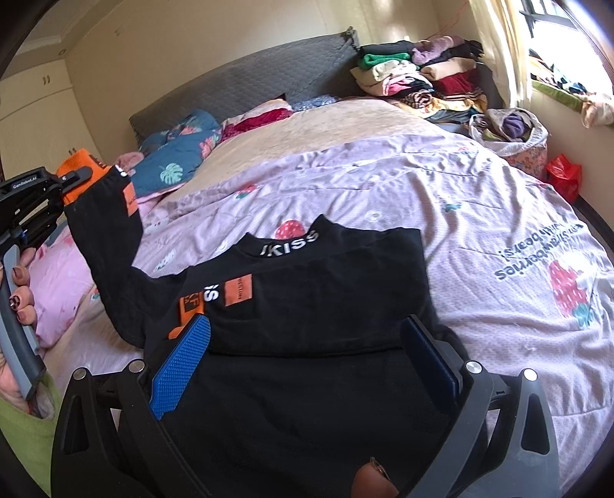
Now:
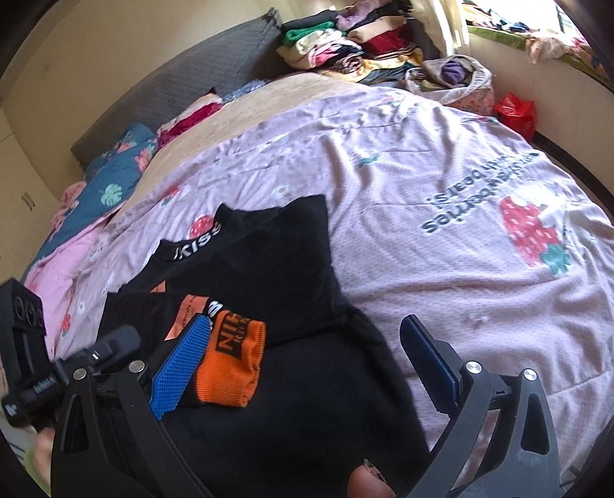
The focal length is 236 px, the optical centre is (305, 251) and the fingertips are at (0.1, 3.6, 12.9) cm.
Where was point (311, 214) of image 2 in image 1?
[412, 245]
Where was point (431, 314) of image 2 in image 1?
[499, 341]
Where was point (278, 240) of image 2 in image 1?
[382, 261]
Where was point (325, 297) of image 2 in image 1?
[426, 317]
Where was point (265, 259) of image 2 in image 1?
[369, 276]
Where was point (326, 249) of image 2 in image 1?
[425, 278]
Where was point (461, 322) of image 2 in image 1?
[518, 350]
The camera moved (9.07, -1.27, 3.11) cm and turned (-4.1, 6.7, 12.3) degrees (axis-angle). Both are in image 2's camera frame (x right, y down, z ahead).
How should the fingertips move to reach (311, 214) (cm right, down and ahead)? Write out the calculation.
Match in image 1: (412, 245)
Lens distortion: too large to triangulate
Estimated depth ≈ 26.2 cm
Right of the camera = (x − centre x) × depth / focal length = (311 − 305) × 26.2 / 236 = 0.7 cm
Down from the camera = (y − centre y) × depth / focal length = (214 − 251) × 26.2 / 236 = -4.1 cm
Offset = (right, down, depth) − fingertips = (0.7, -4.1, 26.2) − (0.1, 3.6, 12.9) = (0.6, -7.7, 13.3) cm
Would closing now pinch that exact spot? no
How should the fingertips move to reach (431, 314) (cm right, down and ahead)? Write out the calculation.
Match in image 1: (499, 341)
Lens distortion: too large to triangulate
Estimated depth ≈ 16.0 cm
Right of the camera ≈ 9.8 cm
Down from the camera ≈ 4.9 cm
Offset = (right, down, depth) − fingertips = (9.8, 4.9, 16.0) − (0.1, 3.6, 12.9) = (9.7, 1.3, 3.1) cm
Would closing now pinch that exact spot? no
